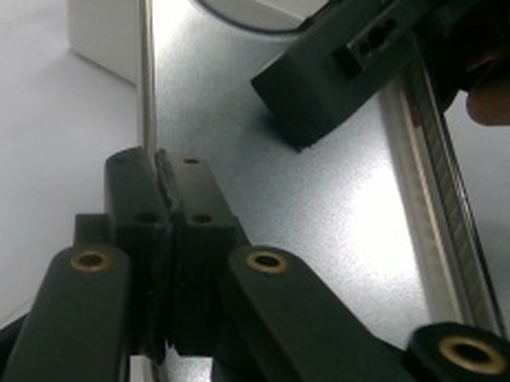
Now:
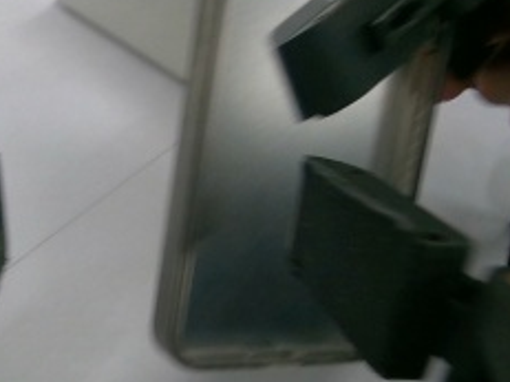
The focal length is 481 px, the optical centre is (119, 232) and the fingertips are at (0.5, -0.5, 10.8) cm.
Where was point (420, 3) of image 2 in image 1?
[392, 25]
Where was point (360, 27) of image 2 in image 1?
[333, 53]
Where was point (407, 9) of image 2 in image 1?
[378, 33]
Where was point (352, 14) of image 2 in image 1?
[321, 41]
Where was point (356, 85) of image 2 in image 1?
[337, 112]
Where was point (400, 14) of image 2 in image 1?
[371, 37]
